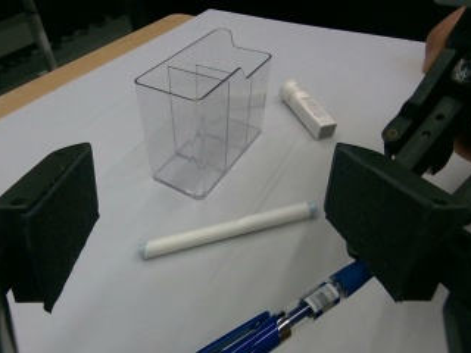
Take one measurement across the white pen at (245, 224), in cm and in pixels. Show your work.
True span ≈ 14.9 cm
Edges: (139, 252), (317, 206)
Span in the image = √((317 - 139)² + (252 - 206)²) = 184 px
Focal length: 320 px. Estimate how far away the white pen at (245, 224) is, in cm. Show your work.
Distance from the camera = focal length × true span / span in the image = 320 × 14.9 / 184 = 25.9 cm
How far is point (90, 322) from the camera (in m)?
0.216
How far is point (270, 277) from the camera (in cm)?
23.3
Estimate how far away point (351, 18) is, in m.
0.797
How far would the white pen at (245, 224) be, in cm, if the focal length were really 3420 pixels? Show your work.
Distance from the camera = focal length × true span / span in the image = 3420 × 14.9 / 184 = 276.9 cm
